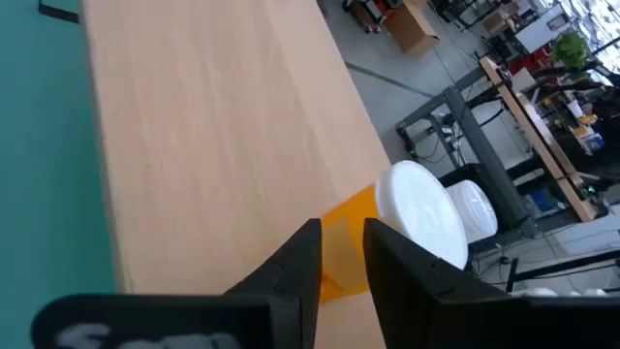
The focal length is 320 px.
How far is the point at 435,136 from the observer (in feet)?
9.39

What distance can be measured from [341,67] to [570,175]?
2200mm

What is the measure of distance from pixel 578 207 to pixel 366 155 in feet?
6.89

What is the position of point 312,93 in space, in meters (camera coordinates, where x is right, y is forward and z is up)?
(0.001, 0.225, 0.060)

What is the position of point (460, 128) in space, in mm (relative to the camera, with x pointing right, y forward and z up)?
(1117, 2330, 362)

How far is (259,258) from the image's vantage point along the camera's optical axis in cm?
13.9

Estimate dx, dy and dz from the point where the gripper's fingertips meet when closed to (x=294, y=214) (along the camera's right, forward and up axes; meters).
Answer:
(-0.019, 0.055, -0.001)

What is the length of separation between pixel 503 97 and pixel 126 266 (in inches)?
95.96

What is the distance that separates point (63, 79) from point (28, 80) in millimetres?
23

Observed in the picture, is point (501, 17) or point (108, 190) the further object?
point (501, 17)

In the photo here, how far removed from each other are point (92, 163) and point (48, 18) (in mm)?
147

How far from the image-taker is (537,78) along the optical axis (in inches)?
81.43

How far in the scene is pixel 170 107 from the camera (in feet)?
0.47

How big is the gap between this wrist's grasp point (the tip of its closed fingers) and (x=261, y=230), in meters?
0.05

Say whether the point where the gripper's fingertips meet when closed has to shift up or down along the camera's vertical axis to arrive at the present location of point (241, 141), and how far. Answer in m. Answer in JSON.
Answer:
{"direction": "up", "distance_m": 0.037}

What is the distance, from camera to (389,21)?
12.120 feet

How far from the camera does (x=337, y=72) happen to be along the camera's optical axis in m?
0.27

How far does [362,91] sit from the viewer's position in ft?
8.56

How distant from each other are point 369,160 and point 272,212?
0.10 metres

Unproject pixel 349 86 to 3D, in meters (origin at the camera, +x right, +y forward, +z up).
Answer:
(0.033, 0.266, 0.076)

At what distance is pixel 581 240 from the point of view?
300.5cm

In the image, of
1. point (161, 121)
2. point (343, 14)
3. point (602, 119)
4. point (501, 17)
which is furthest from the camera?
point (501, 17)

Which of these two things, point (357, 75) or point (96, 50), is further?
point (357, 75)

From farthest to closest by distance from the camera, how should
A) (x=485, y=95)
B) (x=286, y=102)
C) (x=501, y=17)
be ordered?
(x=501, y=17) → (x=485, y=95) → (x=286, y=102)

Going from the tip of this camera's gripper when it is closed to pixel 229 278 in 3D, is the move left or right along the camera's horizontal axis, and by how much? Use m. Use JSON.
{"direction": "left", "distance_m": 0.043}

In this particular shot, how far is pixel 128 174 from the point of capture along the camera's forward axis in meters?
0.12

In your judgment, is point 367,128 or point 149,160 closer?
point 149,160
